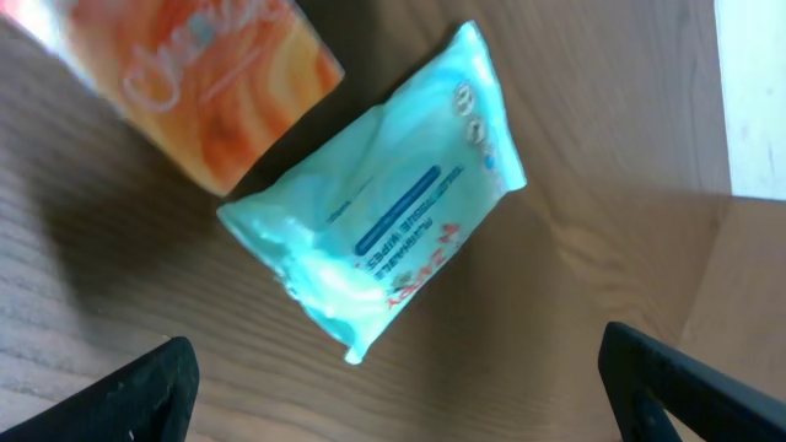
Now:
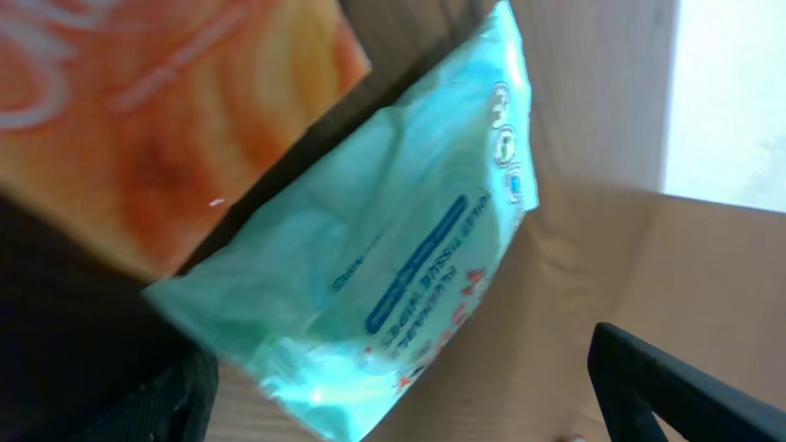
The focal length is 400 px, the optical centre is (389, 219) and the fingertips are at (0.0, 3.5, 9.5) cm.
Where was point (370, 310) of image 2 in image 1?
[358, 239]
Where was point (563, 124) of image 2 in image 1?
[568, 120]
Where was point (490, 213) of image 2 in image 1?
[463, 181]
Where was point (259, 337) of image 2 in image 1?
[284, 252]
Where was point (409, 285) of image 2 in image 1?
[391, 227]
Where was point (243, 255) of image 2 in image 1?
[271, 193]
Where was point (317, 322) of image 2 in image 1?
[319, 242]
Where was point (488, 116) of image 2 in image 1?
[453, 107]
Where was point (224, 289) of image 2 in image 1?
[259, 214]
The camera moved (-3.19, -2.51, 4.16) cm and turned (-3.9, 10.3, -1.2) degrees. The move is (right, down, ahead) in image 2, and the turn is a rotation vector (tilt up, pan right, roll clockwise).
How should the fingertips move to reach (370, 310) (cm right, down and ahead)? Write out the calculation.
Same point in image 1: (358, 239)
Lens distortion: small
With the camera's turn undone = (358, 239) rotated by (3.9, -10.3, 1.2) degrees = (284, 210)
Shift in y = 210 - 310 = -100 px
Pixels from centre = 210 - 219 = -9 px
Depth = (focal length · move down - pixels from centre · move ahead) / shift = (400 · (-2.51) - (-9) · 4.16) / (-100) = (-1004 - (-37.44)) / (-100) = -966.56 / (-100) = 9.7 cm
Right of the camera = (x - centre x) · depth / focal length = (370 - 389) · 9.7 / 400 = -0.5 cm
Down from the camera = (y - centre y) · depth / focal length = (310 - 219) · 9.7 / 400 = 2.2 cm
From the fingertips = (right, down, depth) - fingertips = (-0.5, 2.2, 9.7) - (0.0, 3.5, 9.5) = (-0.5, -1.3, 0.2) cm
Is that point where the fingertips would close? maybe
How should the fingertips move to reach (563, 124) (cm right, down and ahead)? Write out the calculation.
Same point in image 1: (568, 120)
Lens distortion: small
With the camera's turn undone = (568, 120) rotated by (3.9, -10.3, 1.2) degrees = (492, 100)
Shift in x = 492 - 563 = -71 px
Pixels from centre = 492 - 389 = 103 px
Depth = (focal length · move right - pixels from centre · move ahead) / shift = (400 · (-3.19) - 103 · 4.16) / (-71) = (-1276 - 428.48) / (-71) = -1704.48 / (-71) = 24.0 cm
Right of the camera = (x - centre x) · depth / focal length = (563 - 389) · 24.0 / 400 = 10.4 cm
Down from the camera = (y - centre y) · depth / focal length = (124 - 219) · 24.0 / 400 = -5.7 cm
From the fingertips = (right, down, depth) - fingertips = (10.4, -5.7, 24.0) - (0.0, 3.5, 9.5) = (10.4, -9.2, 14.5) cm
Is that point where the fingertips would close? no
